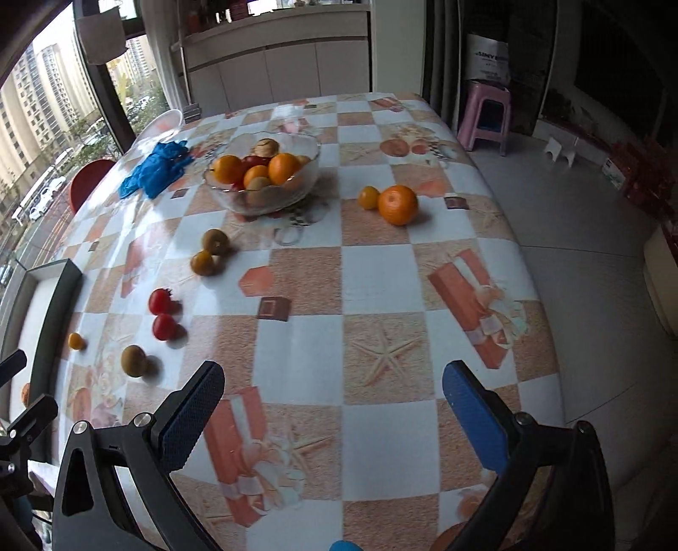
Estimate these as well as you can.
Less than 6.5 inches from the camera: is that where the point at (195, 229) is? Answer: no
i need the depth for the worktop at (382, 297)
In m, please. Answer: About 0.197 meters from the camera.
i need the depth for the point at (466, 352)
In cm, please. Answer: I'd say 16.6 centimeters.
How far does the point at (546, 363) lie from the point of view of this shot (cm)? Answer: Close to 14.8 centimeters.
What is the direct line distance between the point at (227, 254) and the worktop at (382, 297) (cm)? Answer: Estimated: 14.8 centimeters.
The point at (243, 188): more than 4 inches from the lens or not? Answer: yes
